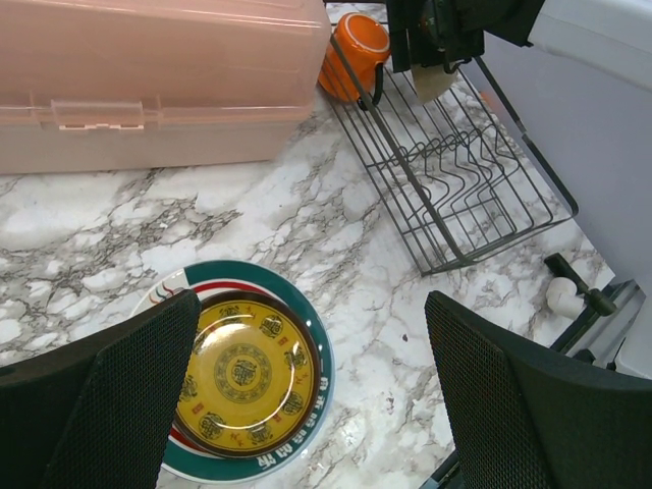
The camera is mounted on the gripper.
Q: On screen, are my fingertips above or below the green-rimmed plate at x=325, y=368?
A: above
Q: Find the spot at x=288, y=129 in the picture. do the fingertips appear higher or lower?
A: lower
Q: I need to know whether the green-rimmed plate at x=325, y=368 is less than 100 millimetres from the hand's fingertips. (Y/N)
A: N
